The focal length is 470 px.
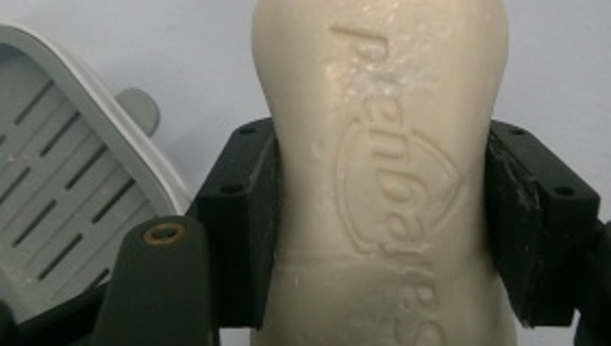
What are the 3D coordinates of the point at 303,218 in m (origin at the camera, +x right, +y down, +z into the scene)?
(0.000, 0.009, 0.094)

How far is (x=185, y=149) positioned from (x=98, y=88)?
5.3cm

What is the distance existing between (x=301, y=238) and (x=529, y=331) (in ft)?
0.472

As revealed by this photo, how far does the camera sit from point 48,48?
0.166 m

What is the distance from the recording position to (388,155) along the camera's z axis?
89mm

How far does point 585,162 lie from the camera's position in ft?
0.650

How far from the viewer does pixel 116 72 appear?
0.724 ft

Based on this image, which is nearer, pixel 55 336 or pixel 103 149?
pixel 55 336

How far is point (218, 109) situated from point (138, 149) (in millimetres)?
64

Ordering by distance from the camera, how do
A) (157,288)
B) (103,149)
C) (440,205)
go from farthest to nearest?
(103,149) > (440,205) > (157,288)

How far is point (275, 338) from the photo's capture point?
0.094 m

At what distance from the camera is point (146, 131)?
16.7 cm

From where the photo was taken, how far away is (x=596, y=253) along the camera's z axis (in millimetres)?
71

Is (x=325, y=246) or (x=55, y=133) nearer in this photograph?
(x=325, y=246)

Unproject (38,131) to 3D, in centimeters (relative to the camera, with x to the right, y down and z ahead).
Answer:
(-9.7, -1.5, 18.0)

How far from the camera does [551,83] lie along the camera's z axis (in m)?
0.205

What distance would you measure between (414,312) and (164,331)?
0.048m

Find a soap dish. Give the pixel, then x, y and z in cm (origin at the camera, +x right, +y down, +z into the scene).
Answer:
[20,168], at (-10.4, -0.2, 18.3)
